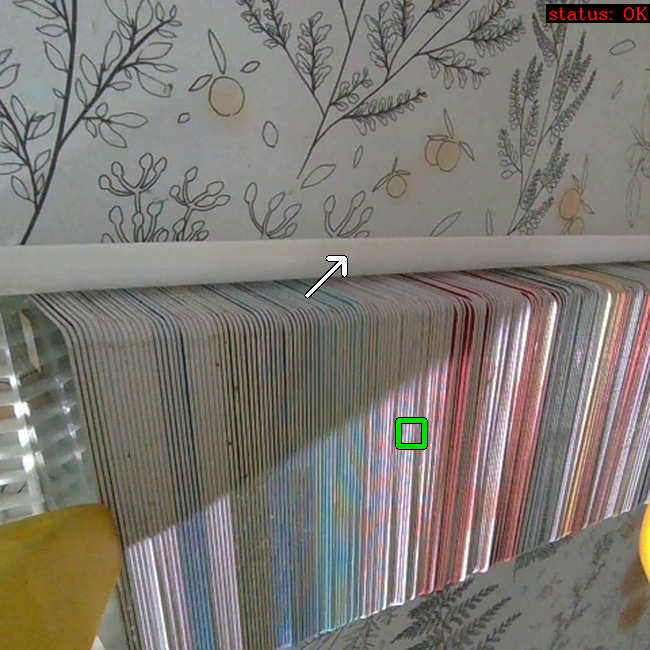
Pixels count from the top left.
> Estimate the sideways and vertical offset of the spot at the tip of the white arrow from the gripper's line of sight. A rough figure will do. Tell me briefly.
Move the gripper 0.01 m left and 0.04 m up.
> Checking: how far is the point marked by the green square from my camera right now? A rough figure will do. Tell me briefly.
I'd say 0.12 m.
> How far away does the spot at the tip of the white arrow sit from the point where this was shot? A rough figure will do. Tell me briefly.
Maybe 0.11 m.
